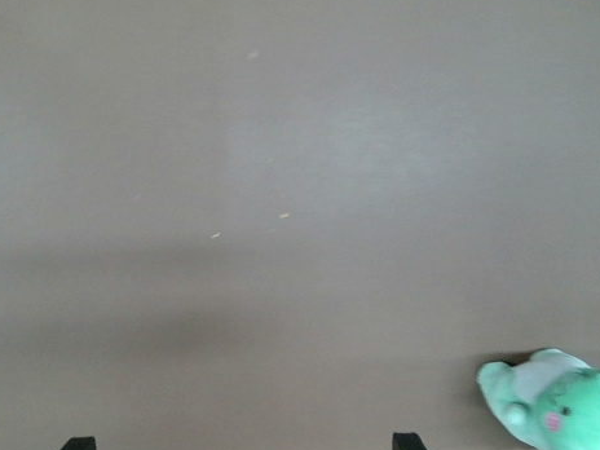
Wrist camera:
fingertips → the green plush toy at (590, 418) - 0.389 metres.
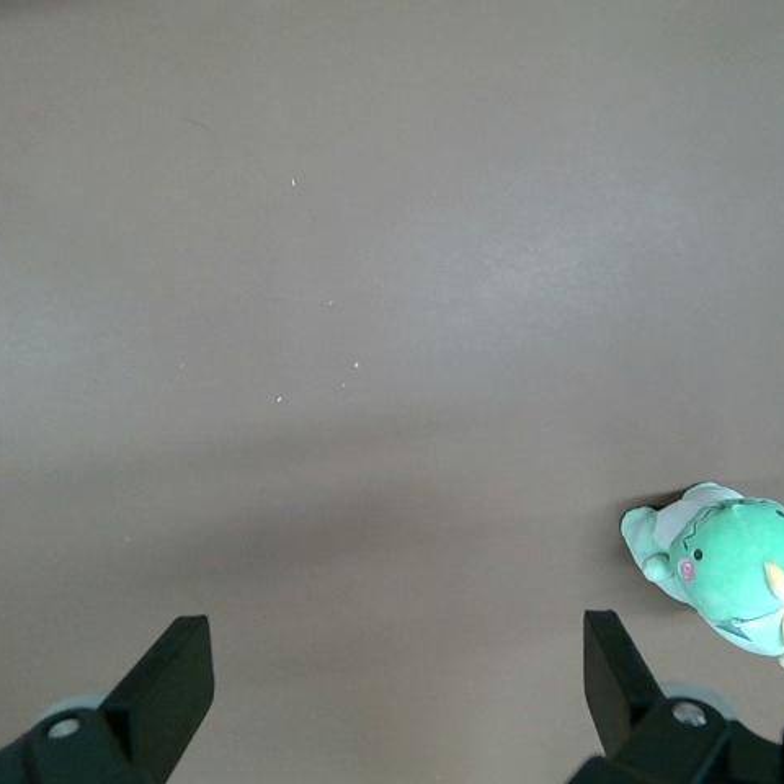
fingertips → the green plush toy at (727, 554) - 0.355 metres.
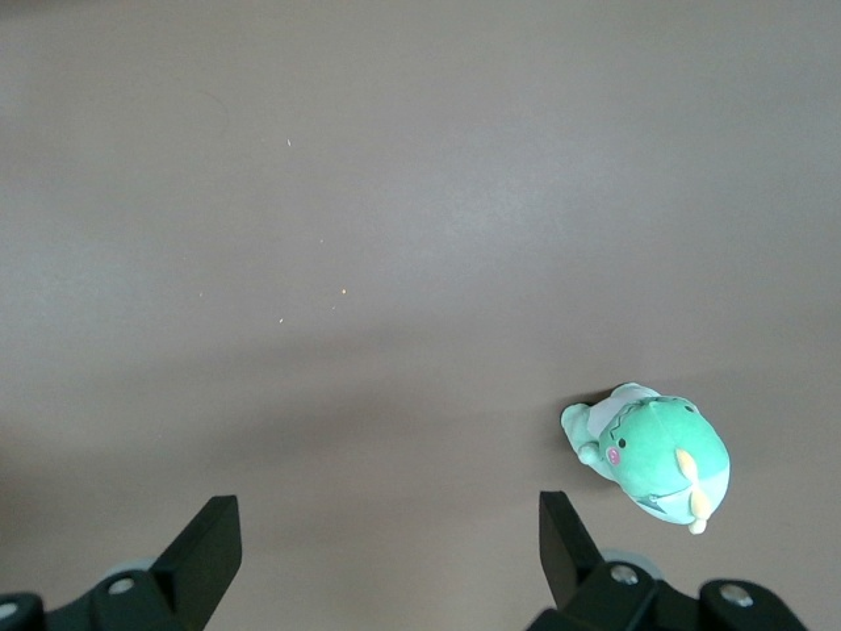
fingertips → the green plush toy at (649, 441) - 0.343 metres.
